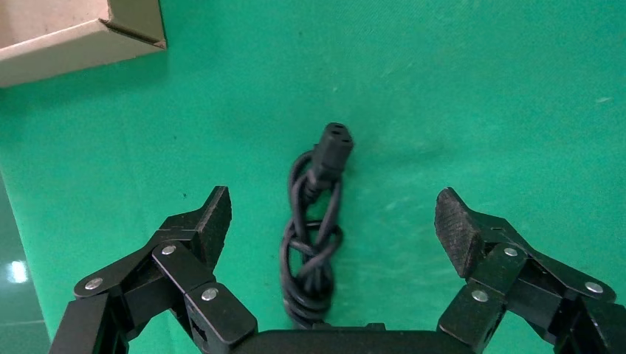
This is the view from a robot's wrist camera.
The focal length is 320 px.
Distance from camera to the box at <111, 30>: does it exceed 5 in?
yes
For this image, determine the depth of point <366, 164>. Use inches. No need to be exact.
9
what depth is point <505, 32> at
Use inches. No need to be exact.
8
In this picture, how far from the camera is point <1, 164> in inches? No need to be exact.
12
Compute the depth of point <376, 161> in camera coordinates. Use inches. No need to be exact.
9
